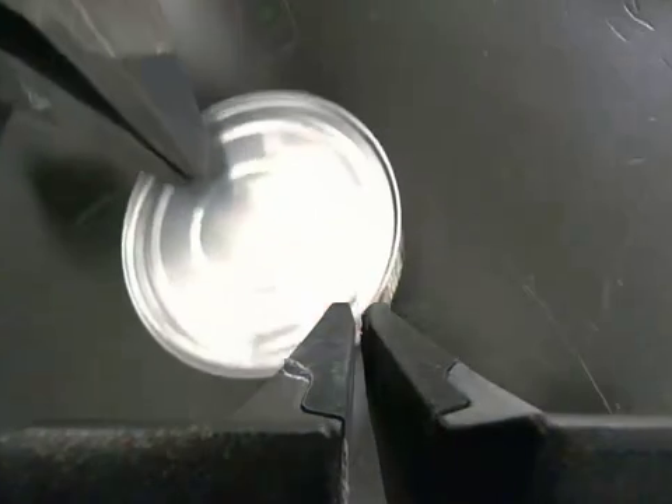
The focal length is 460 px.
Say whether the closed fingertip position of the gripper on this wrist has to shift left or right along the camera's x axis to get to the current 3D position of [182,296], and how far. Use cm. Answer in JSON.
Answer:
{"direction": "left", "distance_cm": 5.3}

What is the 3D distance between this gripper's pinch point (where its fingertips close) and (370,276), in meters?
0.02

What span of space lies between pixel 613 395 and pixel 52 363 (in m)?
0.19

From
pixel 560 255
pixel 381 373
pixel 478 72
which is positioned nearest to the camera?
pixel 381 373

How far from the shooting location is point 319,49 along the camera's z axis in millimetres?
183

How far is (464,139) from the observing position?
16.2cm

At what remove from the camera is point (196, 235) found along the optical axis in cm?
14.2

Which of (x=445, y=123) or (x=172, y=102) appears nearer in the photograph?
(x=172, y=102)

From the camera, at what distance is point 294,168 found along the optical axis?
0.14 m

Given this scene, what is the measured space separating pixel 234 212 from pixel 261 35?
0.09 m

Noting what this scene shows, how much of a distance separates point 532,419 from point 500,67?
0.16 metres

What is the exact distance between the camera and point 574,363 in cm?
13.8

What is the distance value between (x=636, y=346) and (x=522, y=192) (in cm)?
5.7

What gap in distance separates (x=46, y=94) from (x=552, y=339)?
0.523 ft

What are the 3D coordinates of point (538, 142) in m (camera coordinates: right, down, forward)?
(0.069, -0.037, 0.157)

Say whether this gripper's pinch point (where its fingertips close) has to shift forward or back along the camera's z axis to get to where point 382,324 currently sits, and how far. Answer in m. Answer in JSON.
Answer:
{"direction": "back", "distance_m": 0.018}

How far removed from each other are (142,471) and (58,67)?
12.0 centimetres

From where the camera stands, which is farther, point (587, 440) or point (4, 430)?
point (4, 430)

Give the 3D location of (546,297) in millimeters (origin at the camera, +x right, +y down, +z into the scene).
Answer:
(65, 14, 144)

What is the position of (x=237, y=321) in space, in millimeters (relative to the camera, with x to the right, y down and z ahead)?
(-29, 20, 134)

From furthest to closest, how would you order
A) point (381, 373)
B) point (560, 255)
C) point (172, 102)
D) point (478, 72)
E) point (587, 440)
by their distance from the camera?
point (478, 72), point (560, 255), point (172, 102), point (381, 373), point (587, 440)

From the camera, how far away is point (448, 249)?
0.15m

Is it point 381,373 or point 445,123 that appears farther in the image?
point 445,123

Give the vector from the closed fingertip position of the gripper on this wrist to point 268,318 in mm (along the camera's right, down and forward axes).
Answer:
(-27, 2, 24)

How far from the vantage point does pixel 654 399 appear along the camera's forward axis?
13.2 cm

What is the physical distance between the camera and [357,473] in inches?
5.57

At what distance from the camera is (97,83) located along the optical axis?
113 mm
